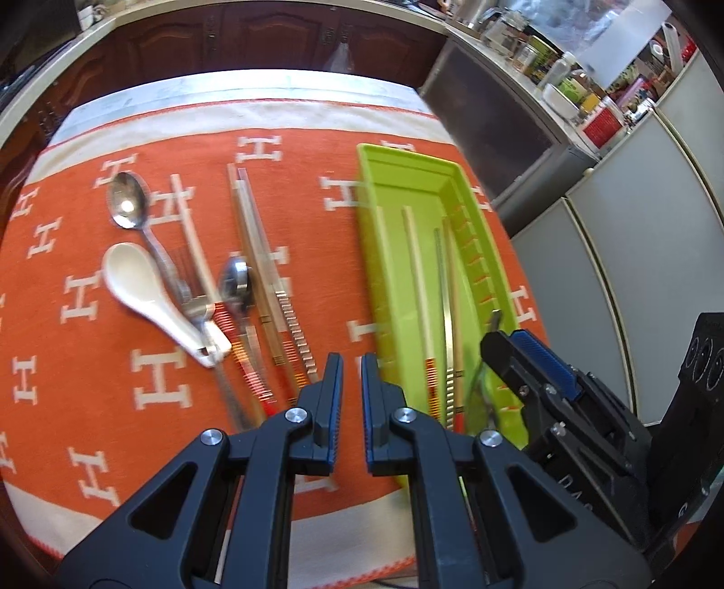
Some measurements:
Of the point at (324, 206) and the point at (255, 425), which lies nearer to the camera? -> the point at (255, 425)
Depth ordering question: the point at (276, 191) in front of the point at (547, 279) relative to the camera? Answer yes or no. -> yes
If I'm looking through this camera, how far away is the point at (209, 115)? -> 26.8 cm
Need the closer of the point at (494, 435) and the point at (197, 91) to the camera. -> the point at (494, 435)
